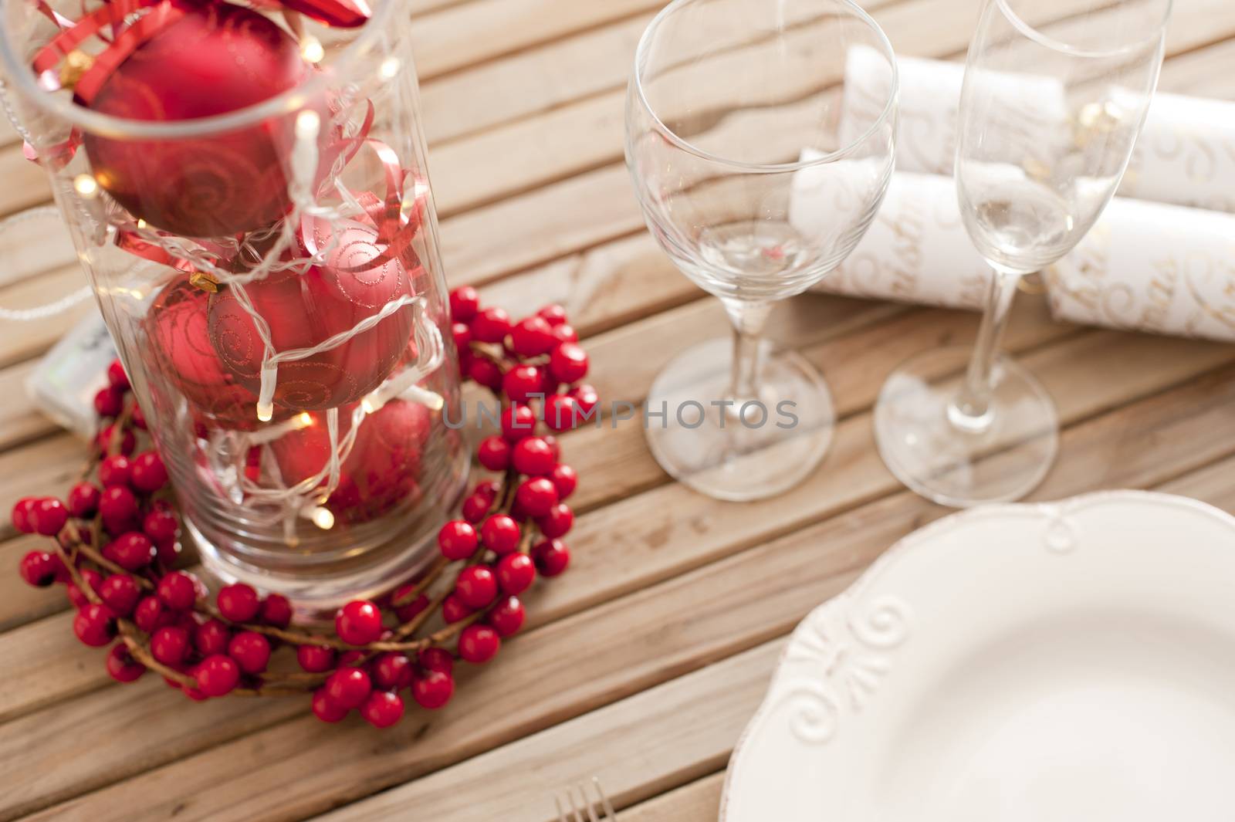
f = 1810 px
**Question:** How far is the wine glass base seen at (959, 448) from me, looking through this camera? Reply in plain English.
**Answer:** The picture puts the wine glass base seen at (959, 448) at a depth of 65.6 cm.

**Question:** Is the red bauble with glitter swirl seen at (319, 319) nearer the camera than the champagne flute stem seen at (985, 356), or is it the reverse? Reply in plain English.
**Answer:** Between the red bauble with glitter swirl seen at (319, 319) and the champagne flute stem seen at (985, 356), the lens is nearest to the red bauble with glitter swirl.

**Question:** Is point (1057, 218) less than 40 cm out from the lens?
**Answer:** no

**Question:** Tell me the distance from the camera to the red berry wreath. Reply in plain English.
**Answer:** The camera is separated from the red berry wreath by 58.3 cm.

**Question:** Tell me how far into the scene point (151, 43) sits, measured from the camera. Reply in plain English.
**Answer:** From where the picture was taken, point (151, 43) is about 47.4 cm away.

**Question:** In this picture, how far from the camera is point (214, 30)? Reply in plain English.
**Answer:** Measured from the camera, point (214, 30) is 47.7 cm away.

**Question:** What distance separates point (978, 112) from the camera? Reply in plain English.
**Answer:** From the look of it, point (978, 112) is 56.3 cm from the camera.

